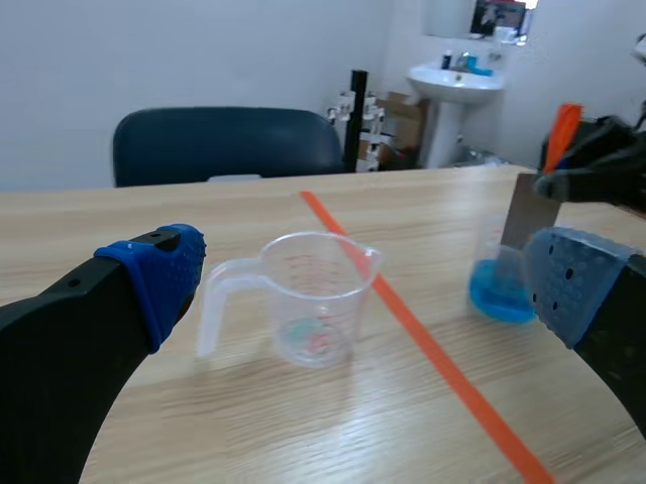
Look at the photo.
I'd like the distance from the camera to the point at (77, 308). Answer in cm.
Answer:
6.9 cm
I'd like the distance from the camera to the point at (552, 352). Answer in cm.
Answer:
37.4 cm
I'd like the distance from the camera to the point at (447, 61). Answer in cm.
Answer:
267.5 cm
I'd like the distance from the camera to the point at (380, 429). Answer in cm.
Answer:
28.5 cm
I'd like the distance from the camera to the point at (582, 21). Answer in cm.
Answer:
221.4 cm
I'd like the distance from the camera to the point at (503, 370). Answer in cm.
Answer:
34.7 cm
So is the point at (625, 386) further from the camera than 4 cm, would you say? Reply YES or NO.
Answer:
YES
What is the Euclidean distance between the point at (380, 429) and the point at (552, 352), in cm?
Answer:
20.0 cm
